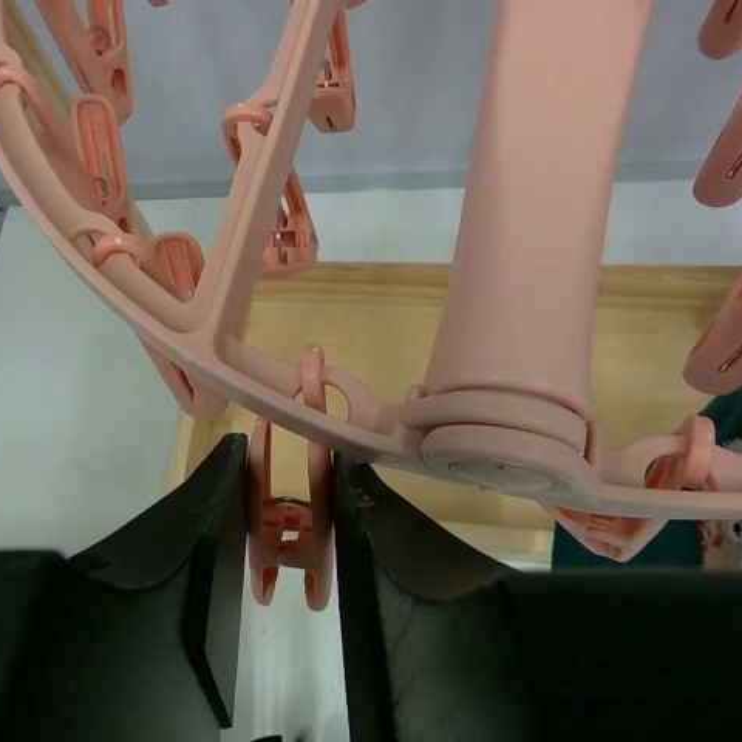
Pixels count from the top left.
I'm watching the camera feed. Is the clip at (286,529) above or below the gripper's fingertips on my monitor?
below

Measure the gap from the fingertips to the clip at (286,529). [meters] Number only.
0.023

